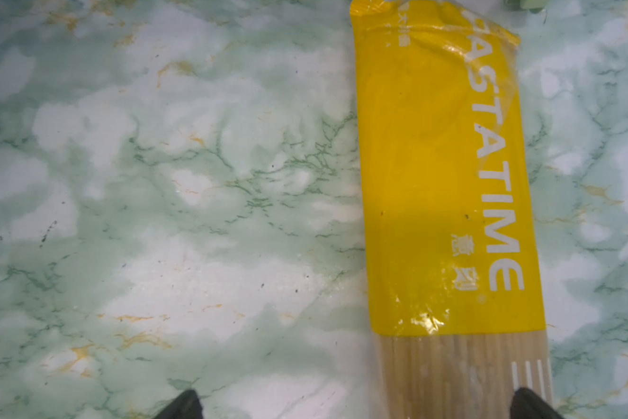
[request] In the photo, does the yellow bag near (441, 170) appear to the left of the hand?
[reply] No
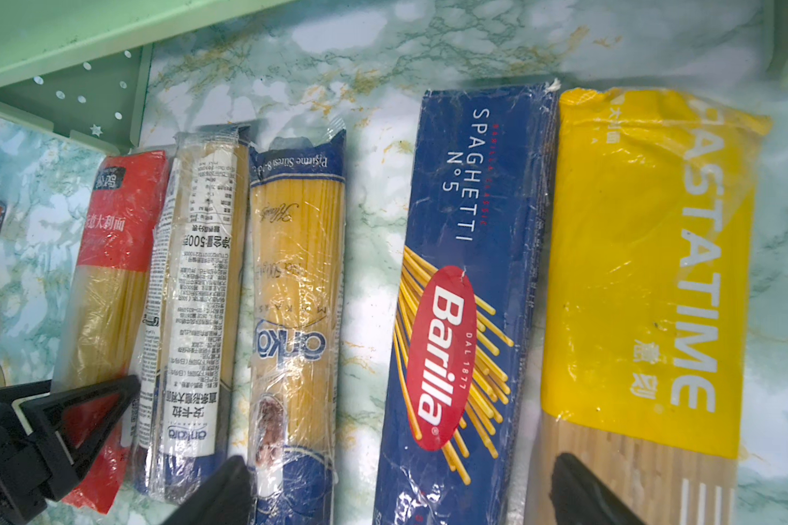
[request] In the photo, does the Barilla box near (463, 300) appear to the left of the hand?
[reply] No
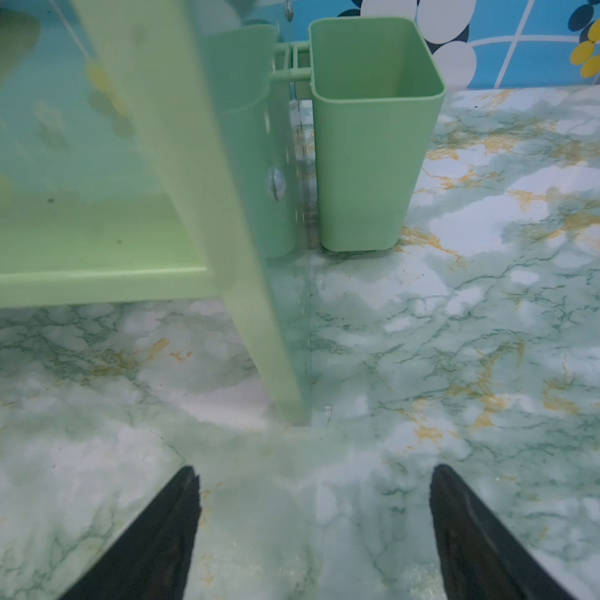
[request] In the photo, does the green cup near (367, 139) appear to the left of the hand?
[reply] No
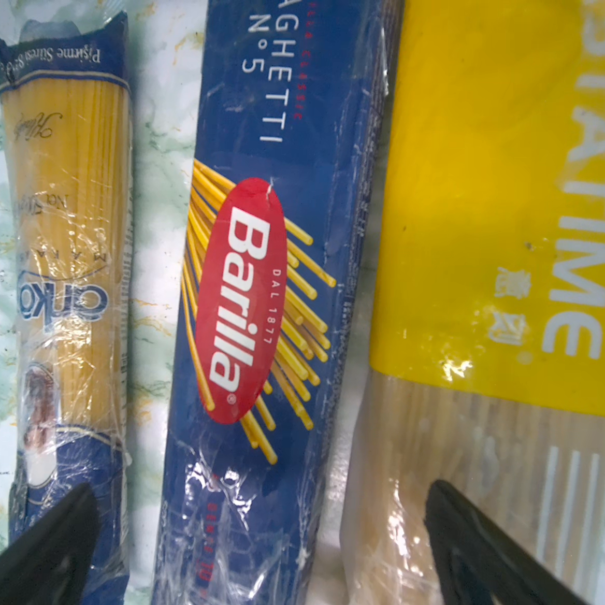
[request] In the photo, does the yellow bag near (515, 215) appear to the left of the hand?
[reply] No
